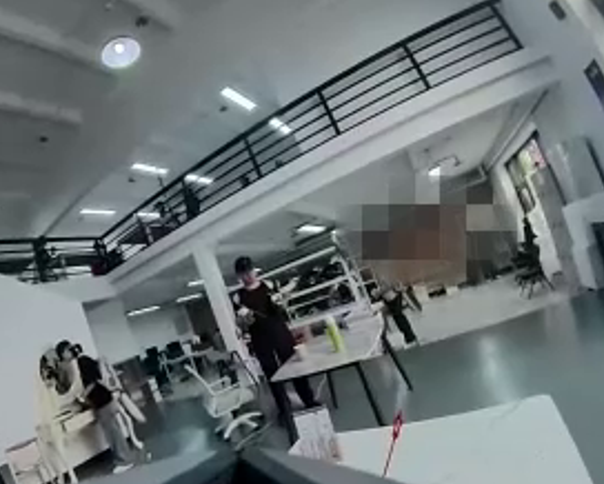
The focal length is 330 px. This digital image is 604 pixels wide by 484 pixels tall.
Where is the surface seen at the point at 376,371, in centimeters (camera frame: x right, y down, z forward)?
(90.6, 150.1, 376.7)

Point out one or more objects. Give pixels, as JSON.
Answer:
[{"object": "far-off star stick", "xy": [396, 431]}]

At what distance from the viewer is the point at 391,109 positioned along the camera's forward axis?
13.320ft

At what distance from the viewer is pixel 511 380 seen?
2333 mm

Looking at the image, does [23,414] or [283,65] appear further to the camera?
[283,65]

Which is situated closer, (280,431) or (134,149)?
(280,431)

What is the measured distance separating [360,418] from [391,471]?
87.33 inches

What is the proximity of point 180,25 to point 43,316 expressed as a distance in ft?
16.56

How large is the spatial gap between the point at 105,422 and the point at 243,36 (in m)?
5.92

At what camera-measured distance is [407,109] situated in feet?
13.07

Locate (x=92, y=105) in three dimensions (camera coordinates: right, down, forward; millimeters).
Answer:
(-3750, -2653, 5361)

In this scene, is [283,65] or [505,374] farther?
[283,65]

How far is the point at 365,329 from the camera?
234.7cm

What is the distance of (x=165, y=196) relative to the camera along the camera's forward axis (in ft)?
19.98

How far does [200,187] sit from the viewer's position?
19.213 ft

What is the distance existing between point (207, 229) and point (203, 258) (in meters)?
0.47

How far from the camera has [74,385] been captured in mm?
2971

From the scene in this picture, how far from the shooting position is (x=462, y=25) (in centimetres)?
391.8
